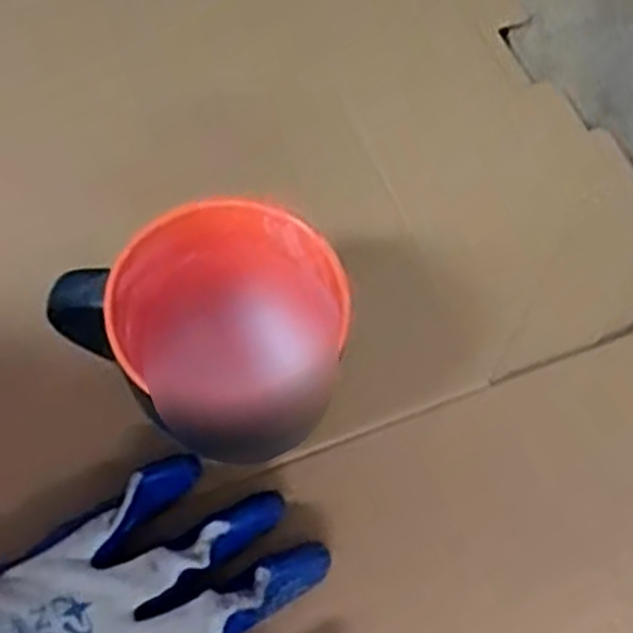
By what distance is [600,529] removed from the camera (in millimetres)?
393

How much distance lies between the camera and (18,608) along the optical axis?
1.095 ft

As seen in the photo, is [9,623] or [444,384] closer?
[9,623]

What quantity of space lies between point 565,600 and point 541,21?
0.34m

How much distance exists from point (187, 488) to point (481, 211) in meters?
0.20

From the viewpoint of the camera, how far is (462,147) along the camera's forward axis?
47.1 cm

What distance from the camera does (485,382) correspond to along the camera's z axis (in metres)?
0.42

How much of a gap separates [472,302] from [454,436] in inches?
2.73

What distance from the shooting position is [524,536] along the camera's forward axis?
38.9 centimetres

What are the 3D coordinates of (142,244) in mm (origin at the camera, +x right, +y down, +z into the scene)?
(-70, -29, 352)

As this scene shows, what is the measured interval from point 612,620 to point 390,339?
154mm

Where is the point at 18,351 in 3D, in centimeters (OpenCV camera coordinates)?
(-14.8, 1.7, 43.2)

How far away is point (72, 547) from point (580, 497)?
222 mm

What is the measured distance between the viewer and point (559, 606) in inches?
14.85

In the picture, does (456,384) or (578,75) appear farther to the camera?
(578,75)

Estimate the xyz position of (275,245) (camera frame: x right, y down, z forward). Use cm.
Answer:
(-1.7, -2.9, 36.4)

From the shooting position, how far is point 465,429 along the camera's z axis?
405 mm

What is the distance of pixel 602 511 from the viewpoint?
39.7 centimetres

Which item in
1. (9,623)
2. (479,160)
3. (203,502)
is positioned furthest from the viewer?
(479,160)

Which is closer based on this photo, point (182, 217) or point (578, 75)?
point (182, 217)

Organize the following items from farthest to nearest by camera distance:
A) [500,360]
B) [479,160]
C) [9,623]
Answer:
[479,160], [500,360], [9,623]

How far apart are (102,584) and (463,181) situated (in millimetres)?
266

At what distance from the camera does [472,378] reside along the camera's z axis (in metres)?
0.41
